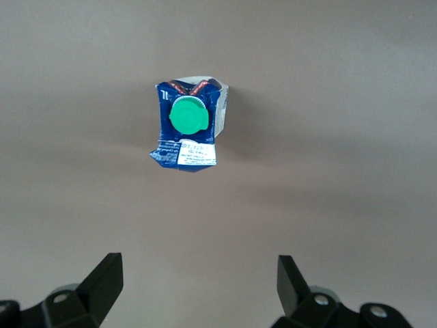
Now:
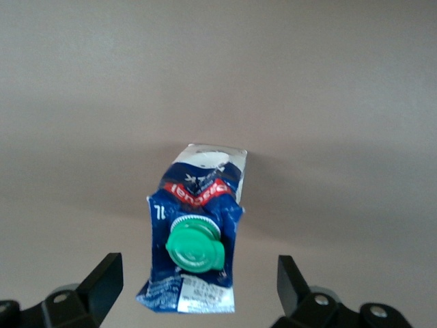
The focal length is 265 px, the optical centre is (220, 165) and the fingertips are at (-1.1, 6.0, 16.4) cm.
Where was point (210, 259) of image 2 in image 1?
[199, 121]
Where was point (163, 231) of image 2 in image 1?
[167, 108]
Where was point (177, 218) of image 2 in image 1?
[176, 99]
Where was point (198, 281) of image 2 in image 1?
[191, 144]
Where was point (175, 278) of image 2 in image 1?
[176, 143]
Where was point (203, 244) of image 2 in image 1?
[194, 111]
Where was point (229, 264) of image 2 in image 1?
[212, 128]
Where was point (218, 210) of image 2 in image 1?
[204, 93]
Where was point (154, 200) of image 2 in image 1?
[161, 86]
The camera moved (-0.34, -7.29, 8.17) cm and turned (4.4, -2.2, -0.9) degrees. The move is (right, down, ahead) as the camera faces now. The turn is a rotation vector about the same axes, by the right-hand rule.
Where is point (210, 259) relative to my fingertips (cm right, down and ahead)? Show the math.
Same point in image 1: (199, 121)
Lens distortion: small
With the camera's turn undone = (199, 121) rotated by (-4.4, 2.2, 0.9) degrees = (210, 142)
Shift in y = 142 - 259 = -117 px
Pixels from centre = 142 - 165 = -23 px
Depth = (focal length * move down - pixels from centre * move ahead) / shift = (265 * (-7.29) - (-23) * 8.17) / (-117) = (-1931.85 - (-187.91)) / (-117) = -1743.94 / (-117) = 14.9 cm
Right of the camera = (x - centre x) * depth / focal length = (210 - 220) * 14.9 / 265 = -0.6 cm
Down from the camera = (y - centre y) * depth / focal length = (259 - 165) * 14.9 / 265 = 5.3 cm
From the fingertips = (right, down, depth) - fingertips = (-0.6, 5.3, 14.9) - (-1.1, 6.0, 16.4) = (0.5, -0.7, -1.5) cm
Would the fingertips close on that exact spot? yes
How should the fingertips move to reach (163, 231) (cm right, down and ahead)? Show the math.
Same point in image 1: (167, 108)
Lens distortion: small
With the camera's turn undone = (167, 108) rotated by (-4.4, 2.2, 0.9) degrees = (179, 129)
Shift in y = 129 - 231 = -102 px
Pixels from centre = 129 - 165 = -36 px
Depth = (focal length * move down - pixels from centre * move ahead) / shift = (265 * (-7.29) - (-36) * 8.17) / (-102) = (-1931.85 - (-294.12)) / (-102) = -1637.73 / (-102) = 16.1 cm
Right of the camera = (x - centre x) * depth / focal length = (163 - 220) * 16.1 / 265 = -3.5 cm
Down from the camera = (y - centre y) * depth / focal length = (231 - 165) * 16.1 / 265 = 4.0 cm
From the fingertips = (right, down, depth) - fingertips = (-3.5, 4.0, 16.1) - (-1.1, 6.0, 16.4) = (-2.4, -2.0, -0.3) cm
Would the fingertips close on that exact spot? no
